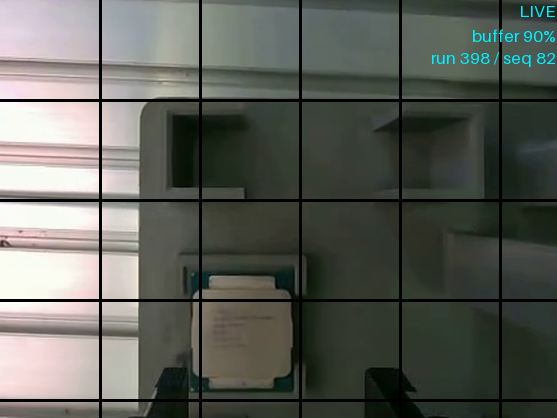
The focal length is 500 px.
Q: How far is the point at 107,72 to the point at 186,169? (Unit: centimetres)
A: Looks like 6.4 cm.
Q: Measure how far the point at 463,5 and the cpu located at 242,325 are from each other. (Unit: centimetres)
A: Roughly 18.3 cm.
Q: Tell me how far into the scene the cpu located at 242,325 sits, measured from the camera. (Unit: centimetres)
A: 21.5 cm, roughly.
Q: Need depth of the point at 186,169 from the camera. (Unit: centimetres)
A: Approximately 21.2 cm.
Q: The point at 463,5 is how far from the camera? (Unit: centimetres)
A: I'd say 24.2 cm.
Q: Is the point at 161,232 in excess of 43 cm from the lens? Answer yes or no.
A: no
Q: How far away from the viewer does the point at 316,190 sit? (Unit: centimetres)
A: Depth: 23.1 cm.
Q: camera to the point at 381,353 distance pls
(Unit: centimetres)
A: Approximately 23.6 cm.
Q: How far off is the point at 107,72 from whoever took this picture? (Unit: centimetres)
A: Close to 22.8 cm.
